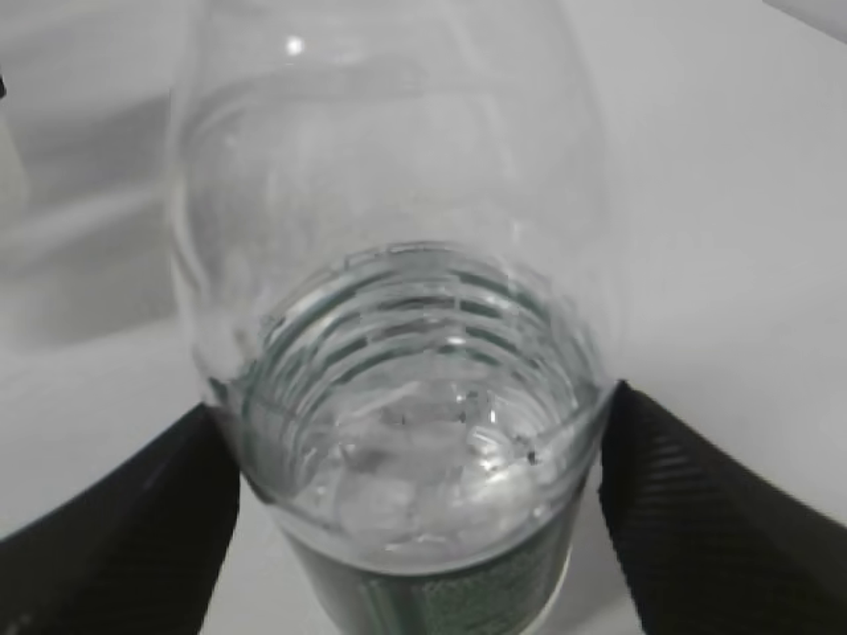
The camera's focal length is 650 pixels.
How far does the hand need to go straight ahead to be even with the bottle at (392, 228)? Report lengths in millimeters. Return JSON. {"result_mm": 145}
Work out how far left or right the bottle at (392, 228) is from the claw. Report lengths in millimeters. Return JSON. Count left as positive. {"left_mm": 8}
